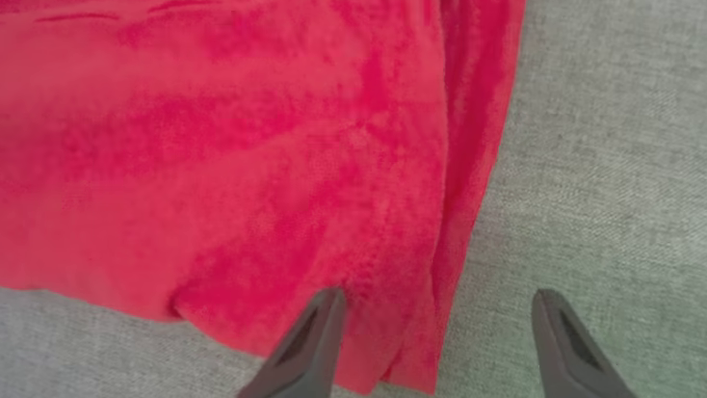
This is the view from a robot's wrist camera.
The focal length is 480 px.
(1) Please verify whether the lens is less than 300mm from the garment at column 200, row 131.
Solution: yes
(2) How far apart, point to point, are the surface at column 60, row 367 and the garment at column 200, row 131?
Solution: about 91mm
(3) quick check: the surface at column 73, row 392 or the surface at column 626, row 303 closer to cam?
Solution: the surface at column 626, row 303
